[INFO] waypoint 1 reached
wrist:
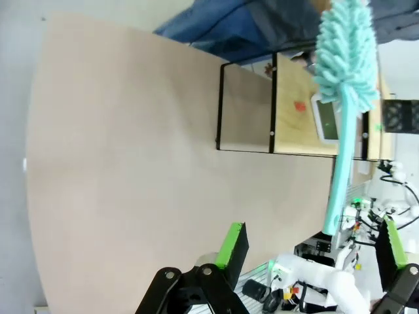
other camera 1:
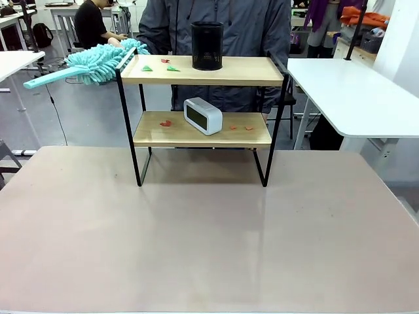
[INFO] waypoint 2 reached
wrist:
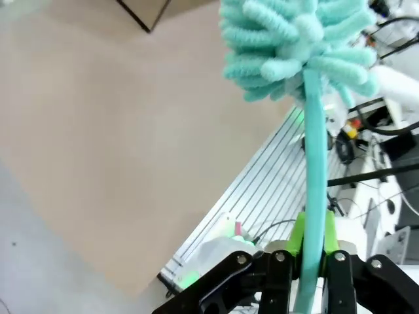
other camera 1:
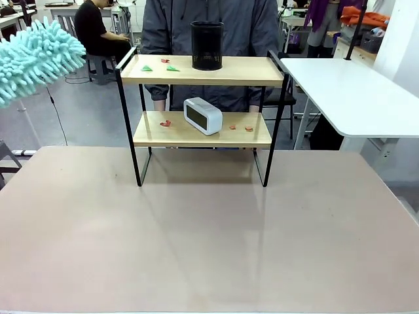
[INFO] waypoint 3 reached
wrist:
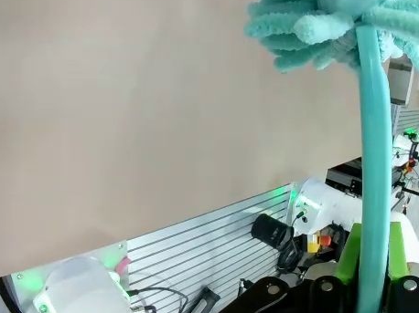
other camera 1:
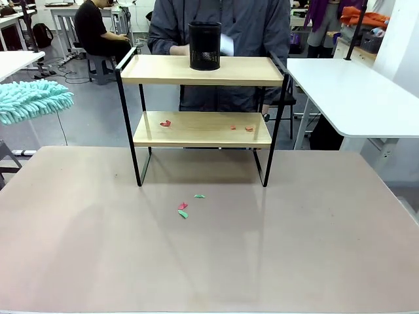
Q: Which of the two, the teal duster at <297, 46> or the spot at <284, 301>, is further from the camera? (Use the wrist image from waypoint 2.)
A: My answer is the teal duster at <297, 46>.
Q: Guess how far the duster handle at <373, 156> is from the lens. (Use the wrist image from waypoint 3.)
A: 9.6 cm.
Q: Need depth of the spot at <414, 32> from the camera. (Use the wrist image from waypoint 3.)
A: Approximately 9.1 cm.
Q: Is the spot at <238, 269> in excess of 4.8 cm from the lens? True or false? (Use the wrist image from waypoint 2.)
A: True.
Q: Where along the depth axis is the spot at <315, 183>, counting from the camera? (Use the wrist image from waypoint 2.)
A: Close to 10.7 cm.
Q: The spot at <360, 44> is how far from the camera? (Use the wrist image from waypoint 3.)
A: 10.1 cm.
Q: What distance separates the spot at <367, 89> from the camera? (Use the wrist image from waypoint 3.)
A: 9.7 cm, roughly.
